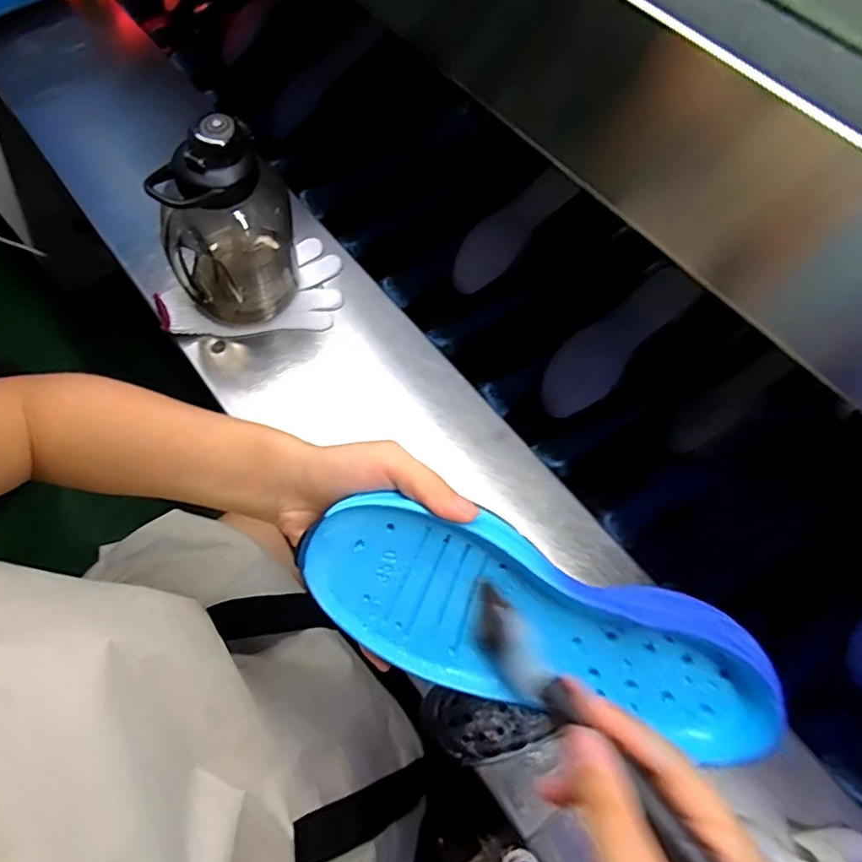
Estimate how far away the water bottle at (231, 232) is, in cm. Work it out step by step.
Opposite edges: (200, 118), (267, 322)
Physical size ≈ 21.9 cm
Apparent size = √((267 − 200)² + (322 − 118)²) = 215 px
Focal length ≈ 570 px
Distance = focal length × physical size / apparent size = 570 × 21.9 / 215 = 58.1 cm
